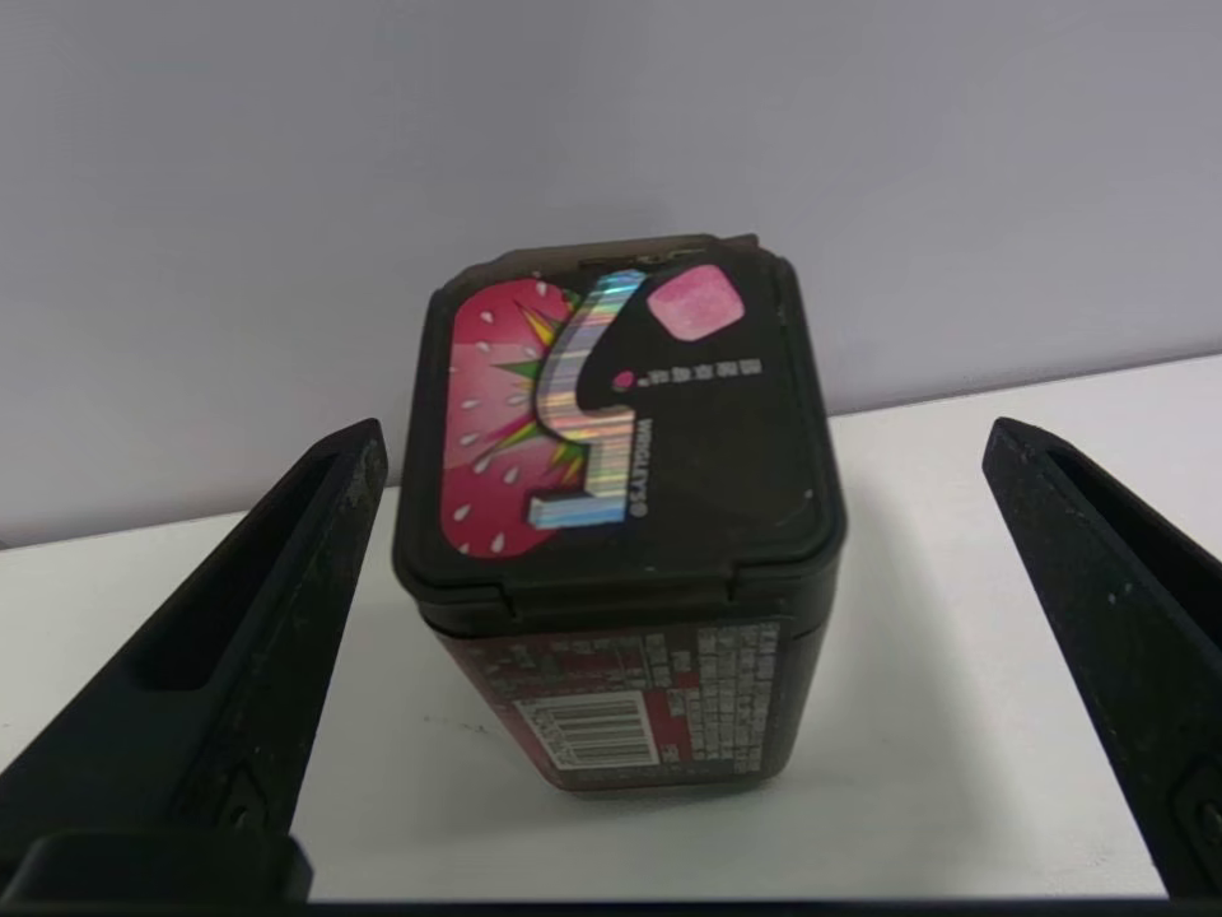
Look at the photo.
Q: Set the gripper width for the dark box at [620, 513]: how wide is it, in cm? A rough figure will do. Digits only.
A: 4
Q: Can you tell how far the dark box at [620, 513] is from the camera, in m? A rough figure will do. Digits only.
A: 0.08
